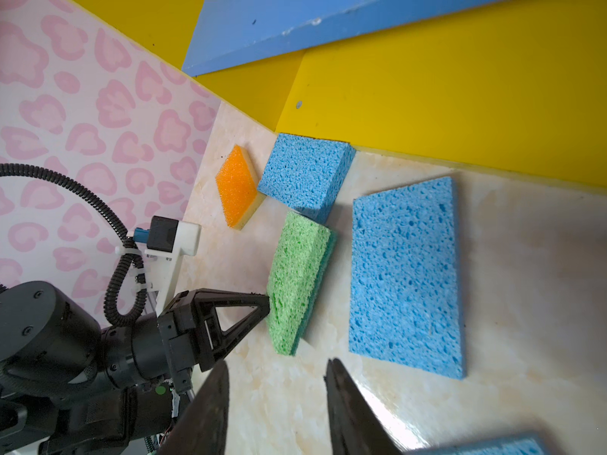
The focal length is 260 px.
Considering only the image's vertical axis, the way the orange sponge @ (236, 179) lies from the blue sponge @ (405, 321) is up.
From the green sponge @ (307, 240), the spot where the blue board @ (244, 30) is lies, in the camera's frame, 48 millimetres to the left, 125 millimetres up and 77 millimetres back.
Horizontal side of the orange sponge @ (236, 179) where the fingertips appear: right
